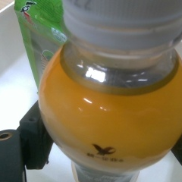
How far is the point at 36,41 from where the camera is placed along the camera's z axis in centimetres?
14.7

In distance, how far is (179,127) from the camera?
0.203 feet

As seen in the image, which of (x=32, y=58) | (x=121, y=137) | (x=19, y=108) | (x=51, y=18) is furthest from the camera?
(x=19, y=108)

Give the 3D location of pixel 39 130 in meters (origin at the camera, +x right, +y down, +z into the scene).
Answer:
(-0.022, 0.017, 0.071)

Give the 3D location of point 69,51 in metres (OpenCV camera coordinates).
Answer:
(-0.009, -0.015, 0.065)

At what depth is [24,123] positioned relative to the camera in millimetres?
69

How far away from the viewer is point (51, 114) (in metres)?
0.064

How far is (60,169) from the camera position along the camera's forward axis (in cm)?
18.6

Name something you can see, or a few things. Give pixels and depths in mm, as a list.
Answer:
- orange drink bottle (116,114): 56 mm

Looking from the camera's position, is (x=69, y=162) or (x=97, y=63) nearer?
(x=97, y=63)

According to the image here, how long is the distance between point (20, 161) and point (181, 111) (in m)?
0.060

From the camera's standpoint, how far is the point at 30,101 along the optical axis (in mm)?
239

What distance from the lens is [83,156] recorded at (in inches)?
2.44

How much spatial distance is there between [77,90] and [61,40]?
0.240 feet

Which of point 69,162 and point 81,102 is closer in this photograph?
point 81,102

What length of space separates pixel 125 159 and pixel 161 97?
26 millimetres

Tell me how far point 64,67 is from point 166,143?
48mm

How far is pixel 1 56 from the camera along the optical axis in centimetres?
25.4
